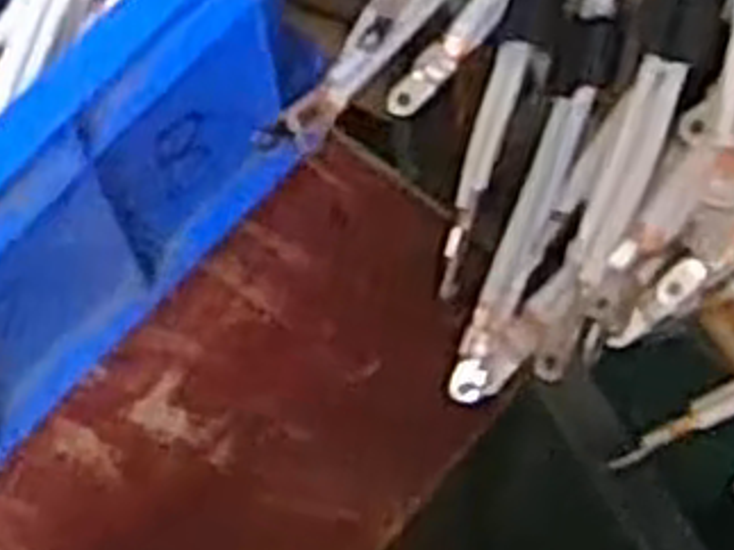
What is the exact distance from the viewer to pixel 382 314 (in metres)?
0.769

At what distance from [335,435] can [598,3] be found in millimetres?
228

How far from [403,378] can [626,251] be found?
186 millimetres

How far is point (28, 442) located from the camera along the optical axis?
2.457 feet

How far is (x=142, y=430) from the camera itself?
756 millimetres

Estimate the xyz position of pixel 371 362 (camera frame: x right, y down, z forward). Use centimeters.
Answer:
(0.2, 4.0, 76.3)

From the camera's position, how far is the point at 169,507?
754 millimetres

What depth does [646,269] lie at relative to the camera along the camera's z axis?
2.035 ft

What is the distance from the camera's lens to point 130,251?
2.434 ft

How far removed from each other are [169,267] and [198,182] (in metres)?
0.044

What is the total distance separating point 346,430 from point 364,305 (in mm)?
59

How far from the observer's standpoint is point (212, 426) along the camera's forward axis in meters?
0.749

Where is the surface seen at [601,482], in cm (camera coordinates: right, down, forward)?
(17.3, 15.4, 121.7)

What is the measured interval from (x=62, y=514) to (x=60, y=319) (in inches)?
3.38

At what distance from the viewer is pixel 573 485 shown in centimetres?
121.6

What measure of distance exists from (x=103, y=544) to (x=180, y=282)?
0.400 ft

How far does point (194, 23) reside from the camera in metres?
0.644

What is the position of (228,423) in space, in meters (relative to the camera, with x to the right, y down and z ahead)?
(-0.061, 0.066, 0.749)
